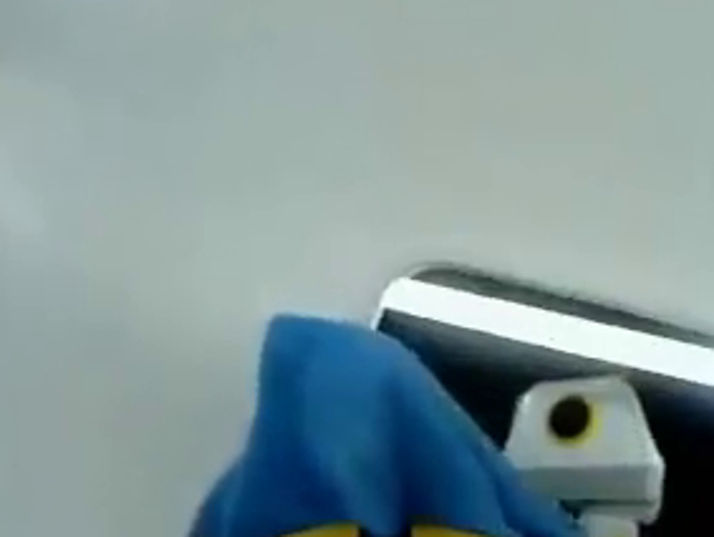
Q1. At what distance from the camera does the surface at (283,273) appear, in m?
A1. 0.178

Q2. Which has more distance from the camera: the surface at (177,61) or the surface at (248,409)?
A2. surface at (177,61)

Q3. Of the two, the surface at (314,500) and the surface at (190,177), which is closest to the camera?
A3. surface at (314,500)

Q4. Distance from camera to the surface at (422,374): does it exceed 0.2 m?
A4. No.

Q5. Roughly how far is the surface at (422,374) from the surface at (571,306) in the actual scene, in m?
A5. 0.047

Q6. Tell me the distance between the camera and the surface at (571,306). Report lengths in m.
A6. 0.137

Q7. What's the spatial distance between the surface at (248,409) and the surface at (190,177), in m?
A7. 0.097

